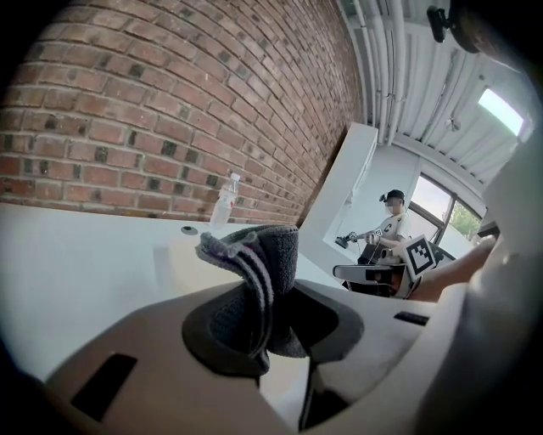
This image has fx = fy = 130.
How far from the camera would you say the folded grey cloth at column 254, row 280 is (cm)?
8.0
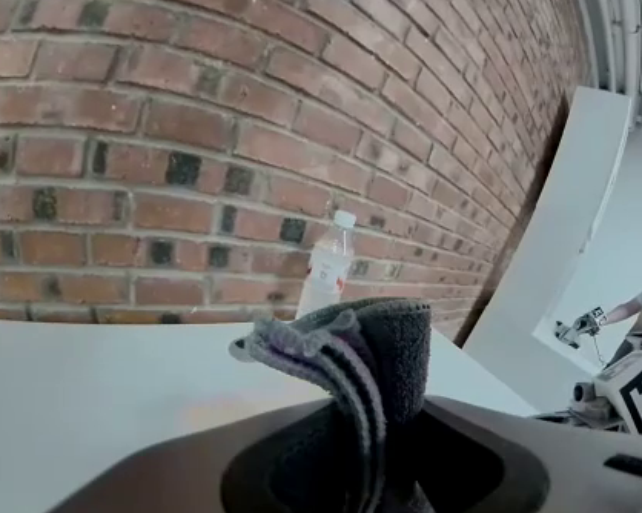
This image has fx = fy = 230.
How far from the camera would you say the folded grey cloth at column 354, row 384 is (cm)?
7.1
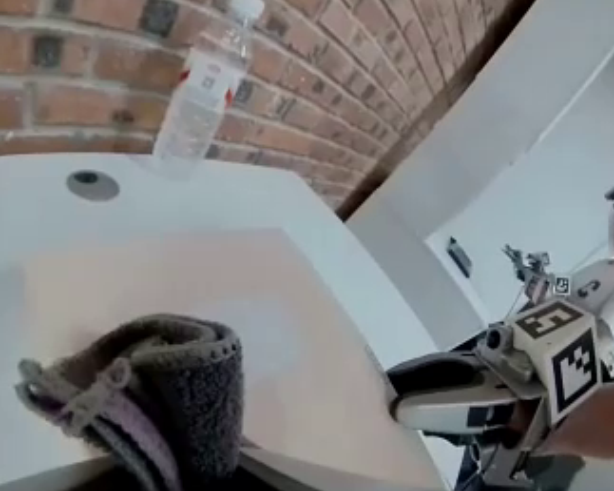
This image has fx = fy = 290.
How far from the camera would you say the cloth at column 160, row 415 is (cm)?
5.8
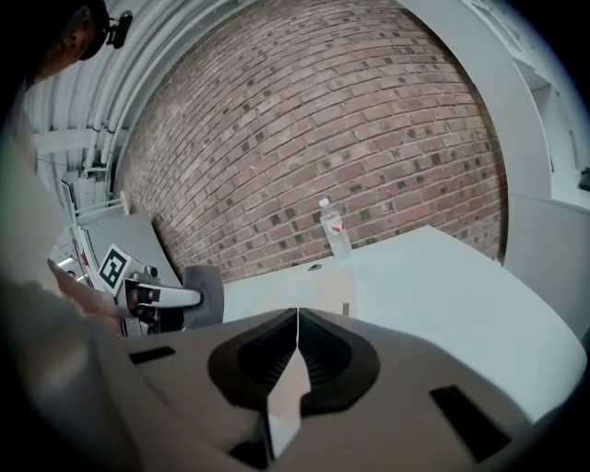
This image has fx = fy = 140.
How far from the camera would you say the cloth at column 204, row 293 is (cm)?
18.8
